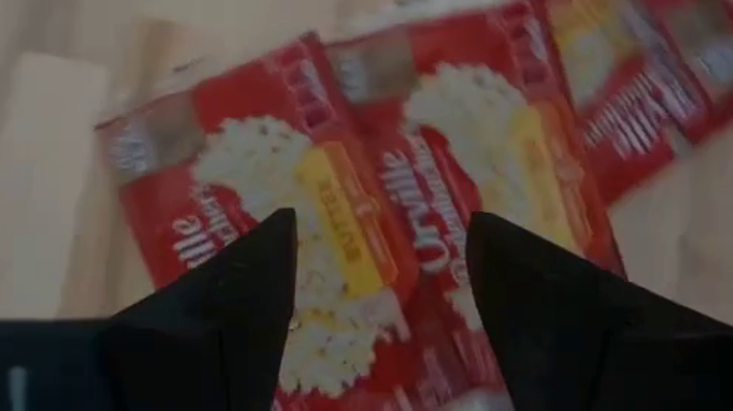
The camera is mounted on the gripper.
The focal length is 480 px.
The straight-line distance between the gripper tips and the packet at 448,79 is 11.9 cm.
